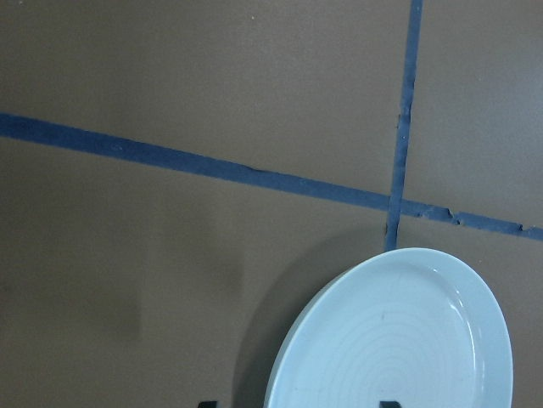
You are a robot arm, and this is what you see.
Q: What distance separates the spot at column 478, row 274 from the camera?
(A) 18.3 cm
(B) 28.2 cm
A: (B) 28.2 cm
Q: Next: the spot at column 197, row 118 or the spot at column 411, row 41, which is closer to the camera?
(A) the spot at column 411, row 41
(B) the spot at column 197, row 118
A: (B) the spot at column 197, row 118
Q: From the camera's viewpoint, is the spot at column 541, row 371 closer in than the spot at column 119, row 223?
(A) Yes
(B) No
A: (B) No
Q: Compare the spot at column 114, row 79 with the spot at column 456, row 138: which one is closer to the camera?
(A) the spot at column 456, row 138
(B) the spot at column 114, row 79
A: (B) the spot at column 114, row 79
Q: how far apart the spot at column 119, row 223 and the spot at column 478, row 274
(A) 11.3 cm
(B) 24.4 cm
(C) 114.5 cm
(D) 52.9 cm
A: (B) 24.4 cm
